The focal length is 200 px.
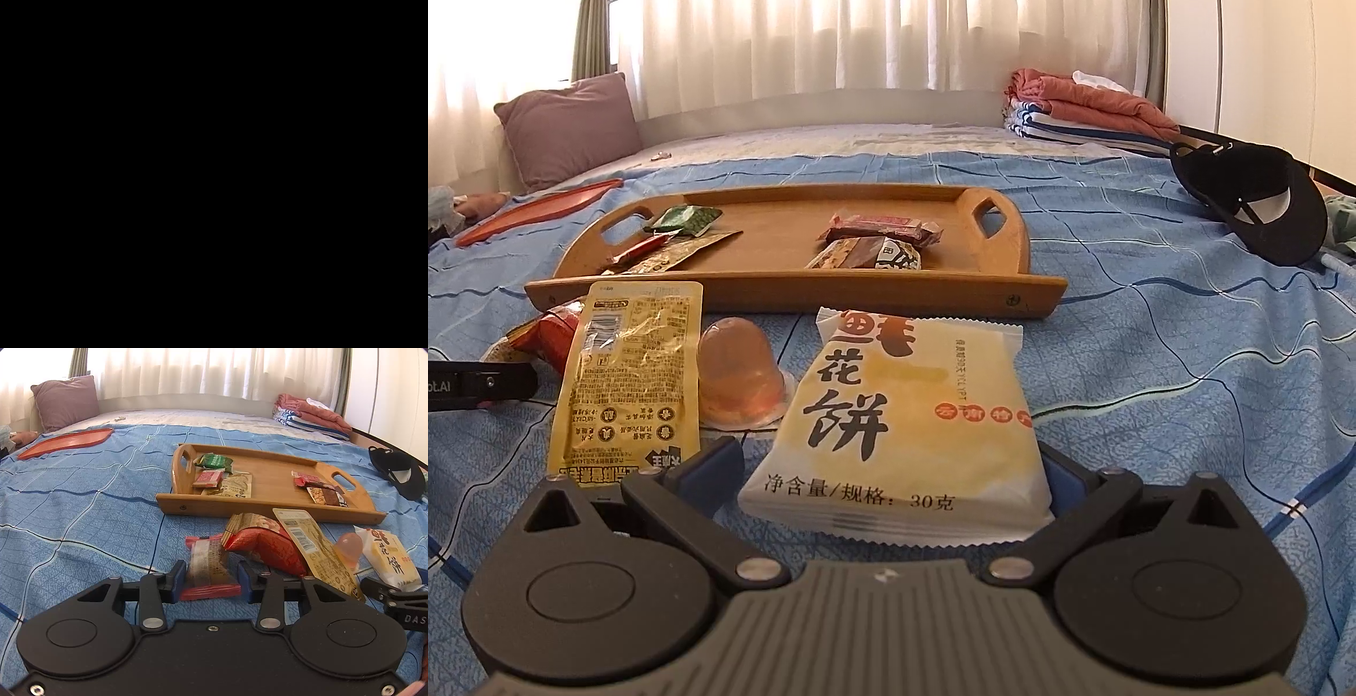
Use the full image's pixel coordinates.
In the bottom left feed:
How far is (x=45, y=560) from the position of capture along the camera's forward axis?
13.8cm

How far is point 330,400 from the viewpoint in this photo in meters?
1.40

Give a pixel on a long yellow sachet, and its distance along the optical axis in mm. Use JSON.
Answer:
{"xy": [315, 551], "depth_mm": 161}

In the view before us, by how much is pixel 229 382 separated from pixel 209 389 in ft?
0.55

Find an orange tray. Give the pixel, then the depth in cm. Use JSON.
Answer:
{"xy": [67, 441], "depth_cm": 52.2}

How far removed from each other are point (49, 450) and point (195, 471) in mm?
503

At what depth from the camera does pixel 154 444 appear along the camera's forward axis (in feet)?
1.53

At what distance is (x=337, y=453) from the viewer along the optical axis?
0.69 meters

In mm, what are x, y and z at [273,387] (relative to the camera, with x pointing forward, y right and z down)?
(1365, 505, -1083)

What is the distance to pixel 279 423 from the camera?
1314 mm

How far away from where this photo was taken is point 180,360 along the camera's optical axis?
47.02 inches

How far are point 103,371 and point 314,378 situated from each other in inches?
71.75

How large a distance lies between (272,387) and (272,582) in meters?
1.76

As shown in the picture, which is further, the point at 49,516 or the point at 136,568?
the point at 49,516

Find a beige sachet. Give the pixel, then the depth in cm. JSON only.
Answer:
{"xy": [235, 486], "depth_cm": 28.4}

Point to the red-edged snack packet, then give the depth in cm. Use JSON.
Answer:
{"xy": [207, 562], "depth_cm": 15.0}

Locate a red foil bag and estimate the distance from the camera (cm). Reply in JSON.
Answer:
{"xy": [265, 546], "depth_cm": 15.9}

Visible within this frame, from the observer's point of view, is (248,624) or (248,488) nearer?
(248,624)

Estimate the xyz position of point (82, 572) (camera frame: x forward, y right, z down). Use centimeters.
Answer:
(14.0, -11.2, 4.7)

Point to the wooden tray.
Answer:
(267, 508)

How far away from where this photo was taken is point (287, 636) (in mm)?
53

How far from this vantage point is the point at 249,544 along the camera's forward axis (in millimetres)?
159
